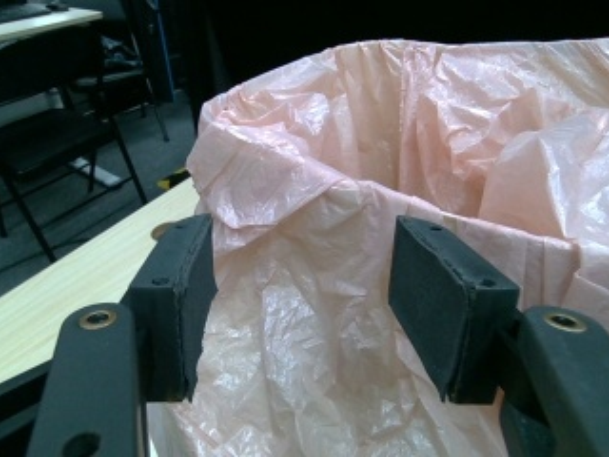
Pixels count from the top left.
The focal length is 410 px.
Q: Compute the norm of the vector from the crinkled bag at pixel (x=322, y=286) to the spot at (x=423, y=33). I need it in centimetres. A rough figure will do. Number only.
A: 122
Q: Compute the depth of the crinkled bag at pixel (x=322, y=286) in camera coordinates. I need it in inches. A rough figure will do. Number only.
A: 5
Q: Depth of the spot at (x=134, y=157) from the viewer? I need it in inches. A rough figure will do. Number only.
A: 82
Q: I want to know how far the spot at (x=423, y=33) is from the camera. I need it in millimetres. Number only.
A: 1166
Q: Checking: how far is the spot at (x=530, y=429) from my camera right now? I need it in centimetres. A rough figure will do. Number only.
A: 7
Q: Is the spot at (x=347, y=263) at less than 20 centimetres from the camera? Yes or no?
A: Yes.
